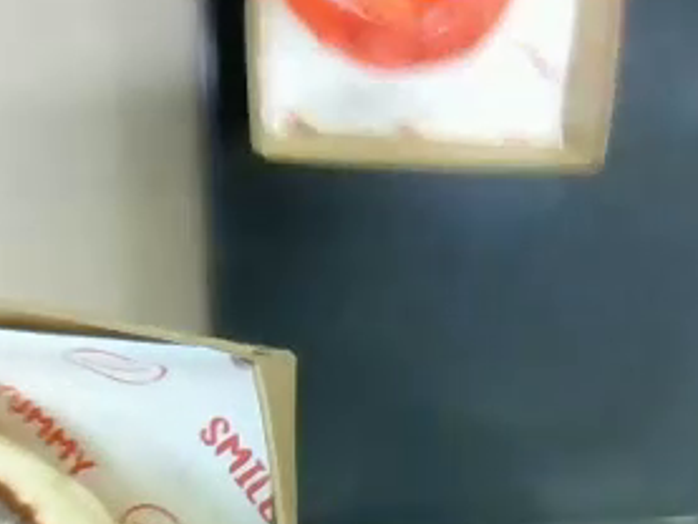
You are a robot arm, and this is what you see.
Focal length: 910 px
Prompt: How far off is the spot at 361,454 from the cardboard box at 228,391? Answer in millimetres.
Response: 270 millimetres

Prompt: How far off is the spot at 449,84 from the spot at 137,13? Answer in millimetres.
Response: 127 millimetres

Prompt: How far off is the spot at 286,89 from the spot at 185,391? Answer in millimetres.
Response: 211 millimetres

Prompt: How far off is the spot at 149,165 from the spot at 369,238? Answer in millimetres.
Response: 95 millimetres

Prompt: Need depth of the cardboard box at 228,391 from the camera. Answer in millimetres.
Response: 145 millimetres

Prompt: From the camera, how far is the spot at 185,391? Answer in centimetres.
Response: 14.4 centimetres

